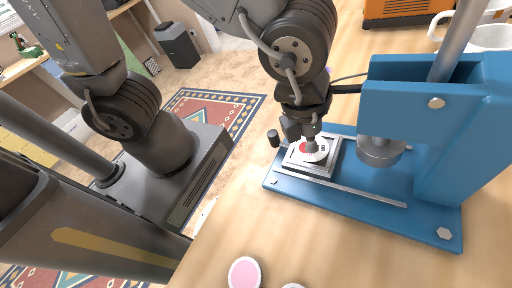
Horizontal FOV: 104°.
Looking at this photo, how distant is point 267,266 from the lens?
302mm

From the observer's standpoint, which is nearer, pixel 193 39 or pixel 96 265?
pixel 96 265

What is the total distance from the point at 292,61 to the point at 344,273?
0.916ft

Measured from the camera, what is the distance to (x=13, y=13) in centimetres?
203.2

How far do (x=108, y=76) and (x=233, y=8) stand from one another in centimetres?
26.9

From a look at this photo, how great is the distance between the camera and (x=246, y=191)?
0.390 meters

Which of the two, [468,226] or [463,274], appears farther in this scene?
[468,226]

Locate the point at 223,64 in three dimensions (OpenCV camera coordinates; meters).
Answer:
(-0.410, -1.004, 2.531)

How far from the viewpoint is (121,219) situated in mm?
369

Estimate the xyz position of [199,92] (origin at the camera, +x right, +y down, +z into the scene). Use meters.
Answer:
(-0.640, -0.583, 2.270)

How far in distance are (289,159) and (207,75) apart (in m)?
2.376

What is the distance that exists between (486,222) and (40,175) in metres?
0.610

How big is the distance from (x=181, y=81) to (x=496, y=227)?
2.790 m

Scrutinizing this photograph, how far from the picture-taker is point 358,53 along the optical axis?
1.823ft

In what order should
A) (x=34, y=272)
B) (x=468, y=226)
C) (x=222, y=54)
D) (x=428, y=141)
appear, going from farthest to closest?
(x=222, y=54) > (x=34, y=272) > (x=468, y=226) > (x=428, y=141)

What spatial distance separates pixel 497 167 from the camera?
0.629 feet

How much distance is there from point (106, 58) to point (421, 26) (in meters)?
0.754

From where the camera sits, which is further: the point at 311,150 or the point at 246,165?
the point at 246,165

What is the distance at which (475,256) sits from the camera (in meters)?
0.245

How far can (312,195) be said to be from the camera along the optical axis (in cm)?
33.4

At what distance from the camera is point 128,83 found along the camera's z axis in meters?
0.394

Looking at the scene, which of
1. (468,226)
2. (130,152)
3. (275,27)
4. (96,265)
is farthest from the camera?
(130,152)

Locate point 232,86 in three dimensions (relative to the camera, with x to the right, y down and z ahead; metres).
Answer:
(-0.253, -0.619, 2.159)
